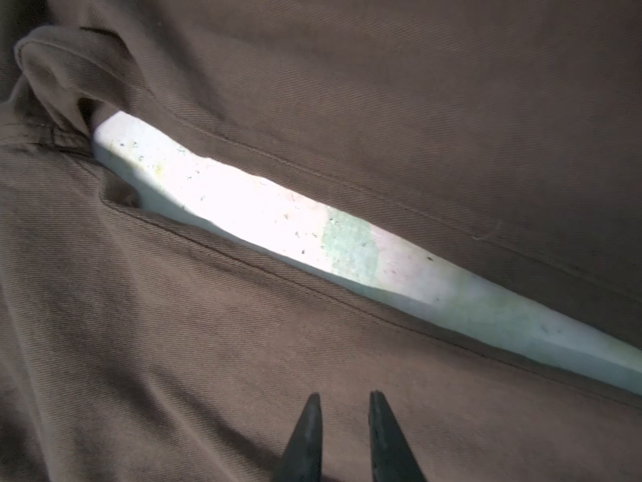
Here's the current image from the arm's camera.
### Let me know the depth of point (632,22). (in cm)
Its depth is about 11.9 centimeters.

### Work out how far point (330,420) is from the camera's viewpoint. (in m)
Approximately 0.156 meters.

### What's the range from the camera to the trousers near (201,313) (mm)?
I'd say 179 millimeters.

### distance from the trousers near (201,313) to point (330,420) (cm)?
They're about 10.1 centimeters apart.

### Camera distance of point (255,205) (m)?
0.174 meters or so.

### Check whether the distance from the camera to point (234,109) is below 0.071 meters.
no

